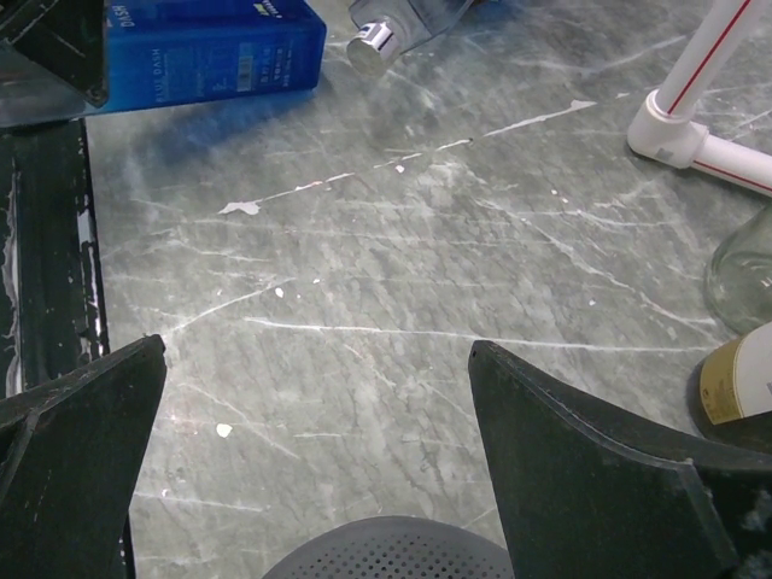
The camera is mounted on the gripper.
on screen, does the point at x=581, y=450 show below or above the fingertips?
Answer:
The point at x=581, y=450 appears below the fingertips in the photo.
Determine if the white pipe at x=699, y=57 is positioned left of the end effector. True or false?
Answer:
false
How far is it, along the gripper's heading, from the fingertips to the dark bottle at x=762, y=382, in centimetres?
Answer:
Approx. 5.3 centimetres.
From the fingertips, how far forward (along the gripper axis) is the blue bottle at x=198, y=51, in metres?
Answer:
Approx. 0.298 metres.
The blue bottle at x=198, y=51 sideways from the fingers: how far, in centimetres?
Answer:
Best guess: 9.5 centimetres to the left.
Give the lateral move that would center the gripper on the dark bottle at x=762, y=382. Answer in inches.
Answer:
Approximately 8.9 inches to the right.
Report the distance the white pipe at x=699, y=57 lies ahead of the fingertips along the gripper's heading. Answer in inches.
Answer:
Roughly 9.4 inches.
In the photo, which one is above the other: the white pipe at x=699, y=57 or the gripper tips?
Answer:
In the photo, the white pipe at x=699, y=57 is above the gripper tips.
